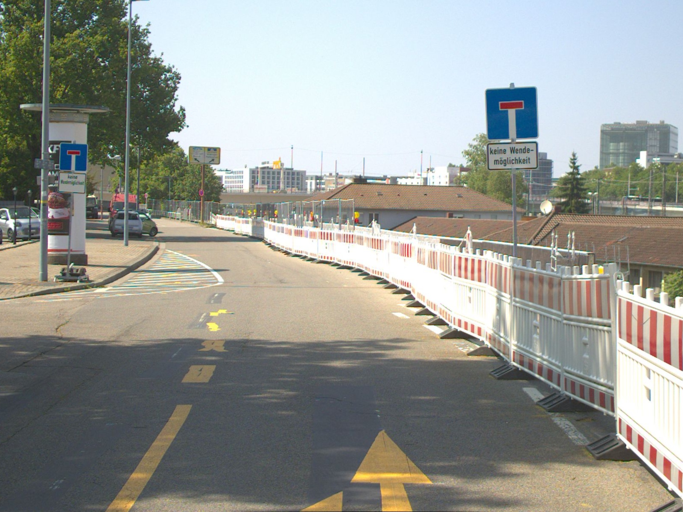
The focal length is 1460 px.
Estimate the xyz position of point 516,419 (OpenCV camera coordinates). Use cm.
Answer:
(132, 123, 1103)

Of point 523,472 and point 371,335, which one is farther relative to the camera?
point 371,335

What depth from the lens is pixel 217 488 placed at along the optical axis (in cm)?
840

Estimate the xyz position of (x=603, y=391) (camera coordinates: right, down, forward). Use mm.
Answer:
(1803, 926, 10047)

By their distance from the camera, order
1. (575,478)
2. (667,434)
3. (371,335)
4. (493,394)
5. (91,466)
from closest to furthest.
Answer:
(667,434)
(575,478)
(91,466)
(493,394)
(371,335)

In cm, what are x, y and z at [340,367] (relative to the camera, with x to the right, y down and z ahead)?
(-1, 111, 1468)

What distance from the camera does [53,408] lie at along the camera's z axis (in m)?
11.8

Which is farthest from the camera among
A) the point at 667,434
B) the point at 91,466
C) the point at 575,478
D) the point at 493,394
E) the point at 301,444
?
the point at 493,394

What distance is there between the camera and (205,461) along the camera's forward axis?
9253 millimetres

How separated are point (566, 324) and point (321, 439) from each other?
8.87ft

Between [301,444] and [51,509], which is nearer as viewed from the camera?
[51,509]

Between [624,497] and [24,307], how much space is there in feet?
58.9

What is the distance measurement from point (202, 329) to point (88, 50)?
58911mm

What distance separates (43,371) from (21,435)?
407 cm

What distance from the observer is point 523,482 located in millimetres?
8577

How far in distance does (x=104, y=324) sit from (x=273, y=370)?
6.63 m

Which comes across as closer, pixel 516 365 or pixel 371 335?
pixel 516 365

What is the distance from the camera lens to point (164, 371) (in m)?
14.2

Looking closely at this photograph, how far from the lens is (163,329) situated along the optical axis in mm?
19479

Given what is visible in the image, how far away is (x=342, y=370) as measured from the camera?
47.2 feet

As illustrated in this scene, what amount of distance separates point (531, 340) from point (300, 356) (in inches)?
132

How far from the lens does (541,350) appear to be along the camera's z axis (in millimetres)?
12732

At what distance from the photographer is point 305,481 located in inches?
338
